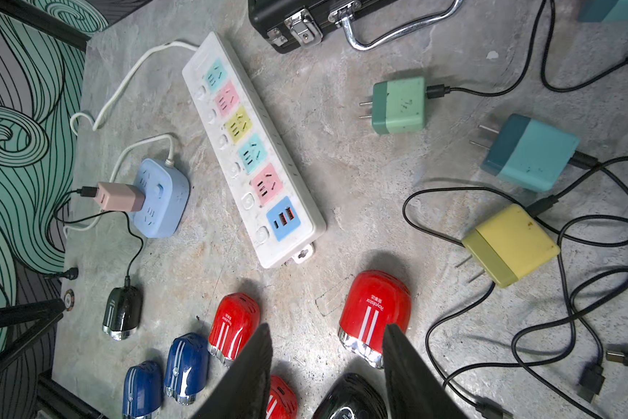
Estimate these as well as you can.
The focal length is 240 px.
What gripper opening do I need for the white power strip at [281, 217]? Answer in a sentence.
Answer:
The width of the white power strip at [281, 217] is 0.083 m.
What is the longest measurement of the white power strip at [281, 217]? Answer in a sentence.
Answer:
Judging from the image, the white power strip at [281, 217] is about 0.309 m long.
